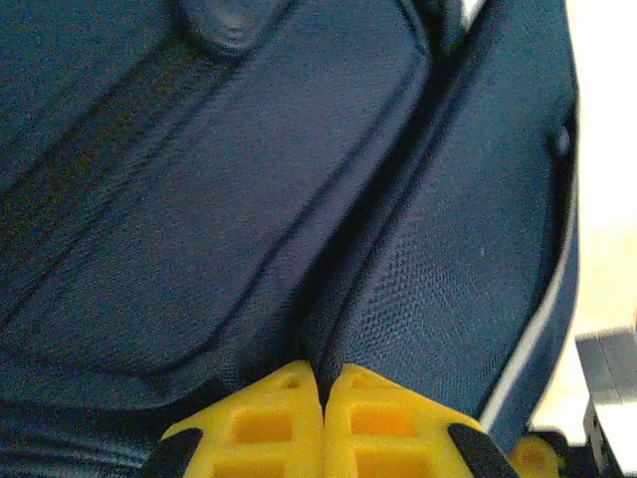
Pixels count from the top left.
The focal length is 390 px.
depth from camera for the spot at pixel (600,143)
577 millimeters

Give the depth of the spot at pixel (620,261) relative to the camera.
579 millimeters

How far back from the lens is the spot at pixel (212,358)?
96 millimeters

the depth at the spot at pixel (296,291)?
108 millimeters

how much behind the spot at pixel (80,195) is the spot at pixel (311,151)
30 millimeters

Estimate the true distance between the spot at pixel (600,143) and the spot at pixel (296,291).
653 millimeters

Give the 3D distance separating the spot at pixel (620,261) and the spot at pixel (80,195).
708 millimeters

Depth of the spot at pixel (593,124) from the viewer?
580 millimeters

